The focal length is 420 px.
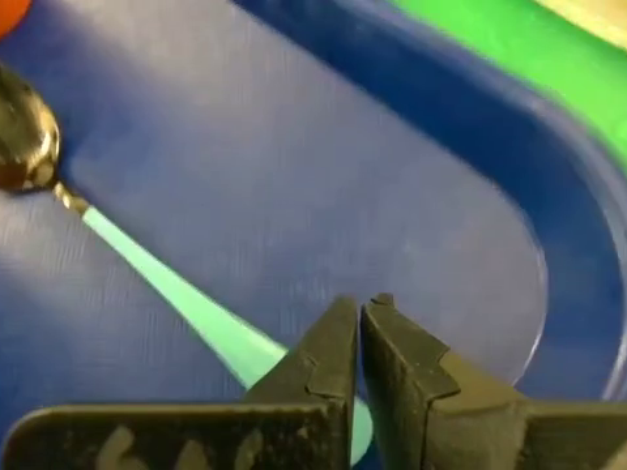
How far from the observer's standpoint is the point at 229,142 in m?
0.151

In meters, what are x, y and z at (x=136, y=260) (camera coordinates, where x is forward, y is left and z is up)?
(0.139, 0.058, -0.008)

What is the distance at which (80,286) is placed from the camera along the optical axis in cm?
13.9

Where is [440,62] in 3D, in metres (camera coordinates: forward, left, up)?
(0.126, -0.038, 0.052)

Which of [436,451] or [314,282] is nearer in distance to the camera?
[436,451]

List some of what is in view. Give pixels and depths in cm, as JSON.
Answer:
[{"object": "spoon", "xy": [93, 223], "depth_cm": 14.6}, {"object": "tray floor", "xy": [328, 196], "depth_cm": 13.9}]

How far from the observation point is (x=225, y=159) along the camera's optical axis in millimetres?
149

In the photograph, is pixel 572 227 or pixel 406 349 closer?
pixel 406 349

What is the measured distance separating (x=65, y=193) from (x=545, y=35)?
0.599ft

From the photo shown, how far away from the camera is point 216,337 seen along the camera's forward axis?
4.99 inches

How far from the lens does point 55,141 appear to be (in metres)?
0.151

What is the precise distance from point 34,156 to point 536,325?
17.0 centimetres

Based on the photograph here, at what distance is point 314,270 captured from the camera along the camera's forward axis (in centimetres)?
13.1

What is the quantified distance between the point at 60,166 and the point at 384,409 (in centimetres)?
14.5

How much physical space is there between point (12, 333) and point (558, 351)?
0.164m

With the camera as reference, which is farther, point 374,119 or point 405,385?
point 374,119

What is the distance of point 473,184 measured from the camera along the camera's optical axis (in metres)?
0.134

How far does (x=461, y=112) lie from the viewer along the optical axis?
0.129 metres
